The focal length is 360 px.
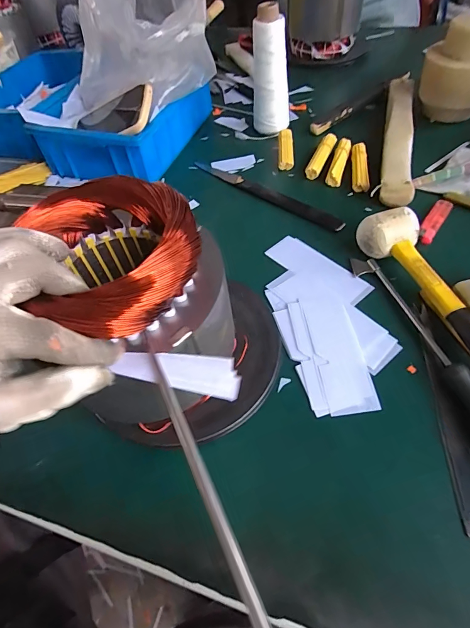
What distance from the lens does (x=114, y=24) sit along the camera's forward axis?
0.443 m

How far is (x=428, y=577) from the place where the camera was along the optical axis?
0.247m

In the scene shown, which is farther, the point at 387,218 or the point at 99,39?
the point at 99,39

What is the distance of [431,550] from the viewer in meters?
0.256

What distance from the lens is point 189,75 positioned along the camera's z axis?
53.7 cm

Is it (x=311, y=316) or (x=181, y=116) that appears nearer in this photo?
(x=311, y=316)

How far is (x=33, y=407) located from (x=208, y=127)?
632 millimetres

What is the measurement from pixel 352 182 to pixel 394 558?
447mm

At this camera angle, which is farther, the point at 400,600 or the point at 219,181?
the point at 219,181

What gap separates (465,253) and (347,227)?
14.7 cm

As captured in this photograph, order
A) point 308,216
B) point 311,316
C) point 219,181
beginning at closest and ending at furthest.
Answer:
point 311,316
point 308,216
point 219,181

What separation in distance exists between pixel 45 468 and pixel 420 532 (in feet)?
1.026

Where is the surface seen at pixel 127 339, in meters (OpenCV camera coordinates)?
(-0.068, 0.016, 0.231)

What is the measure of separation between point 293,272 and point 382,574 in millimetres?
292

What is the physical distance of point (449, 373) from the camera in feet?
1.040

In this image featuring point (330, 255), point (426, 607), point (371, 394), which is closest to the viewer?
point (426, 607)

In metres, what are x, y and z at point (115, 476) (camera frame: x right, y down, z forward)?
(-0.107, 0.146, 0.328)

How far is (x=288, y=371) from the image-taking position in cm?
35.2

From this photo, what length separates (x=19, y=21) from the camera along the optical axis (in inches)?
31.86

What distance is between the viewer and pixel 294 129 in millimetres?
634

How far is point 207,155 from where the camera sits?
61.1 centimetres

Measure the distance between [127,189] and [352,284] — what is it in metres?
0.264

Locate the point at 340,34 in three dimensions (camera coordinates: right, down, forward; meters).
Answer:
(0.219, -0.578, 0.756)
